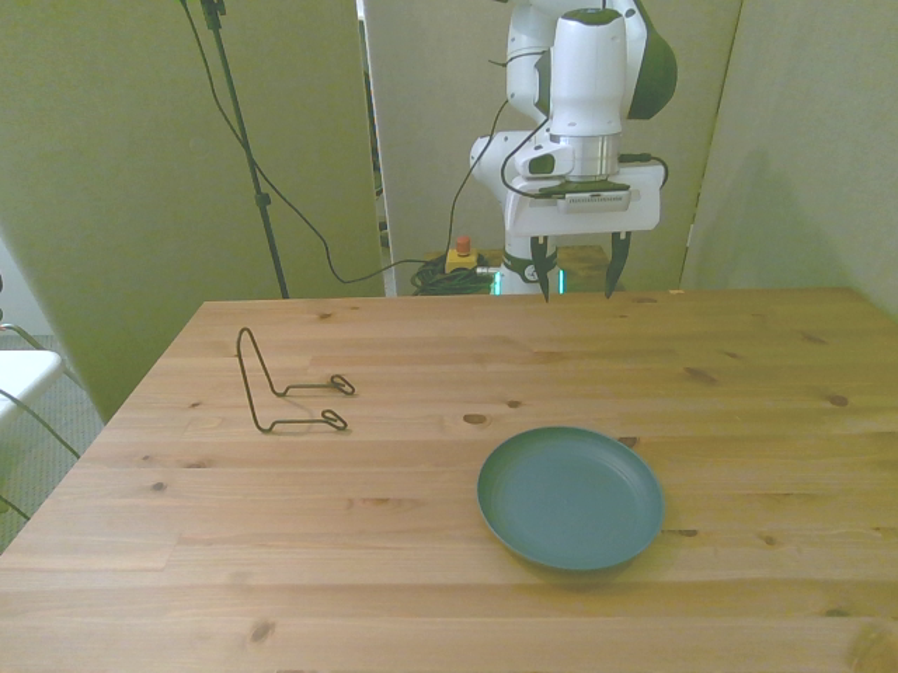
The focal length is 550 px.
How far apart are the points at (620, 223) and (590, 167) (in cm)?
9.6
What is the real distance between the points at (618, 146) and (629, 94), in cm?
9.2
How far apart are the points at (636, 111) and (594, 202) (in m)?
0.135
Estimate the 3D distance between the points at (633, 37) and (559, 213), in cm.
24.8
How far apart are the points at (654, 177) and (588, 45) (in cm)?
17.9
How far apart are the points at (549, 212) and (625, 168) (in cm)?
10.7
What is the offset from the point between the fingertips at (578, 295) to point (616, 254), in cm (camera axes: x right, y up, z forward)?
4.1, 5.1, -3.9
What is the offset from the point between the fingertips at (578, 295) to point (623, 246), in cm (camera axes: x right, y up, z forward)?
4.9, 6.2, -4.5
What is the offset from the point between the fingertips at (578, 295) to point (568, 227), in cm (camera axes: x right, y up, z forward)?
-2.8, 8.2, -6.3
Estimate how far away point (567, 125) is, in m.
0.640
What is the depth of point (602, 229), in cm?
70.9
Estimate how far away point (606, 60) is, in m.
0.598
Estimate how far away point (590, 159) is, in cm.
64.3
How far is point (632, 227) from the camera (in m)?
0.708
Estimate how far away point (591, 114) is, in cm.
62.4
